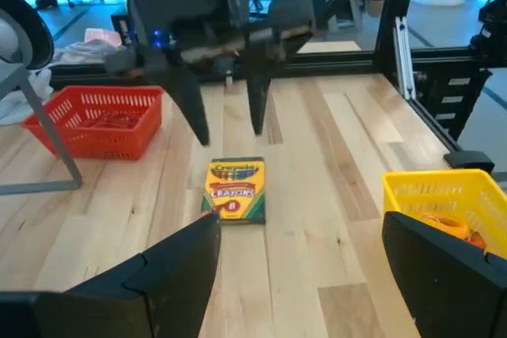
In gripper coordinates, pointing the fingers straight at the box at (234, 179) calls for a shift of 6.4 cm left and 8.7 cm down.
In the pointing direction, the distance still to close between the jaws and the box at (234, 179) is 26.6 cm.
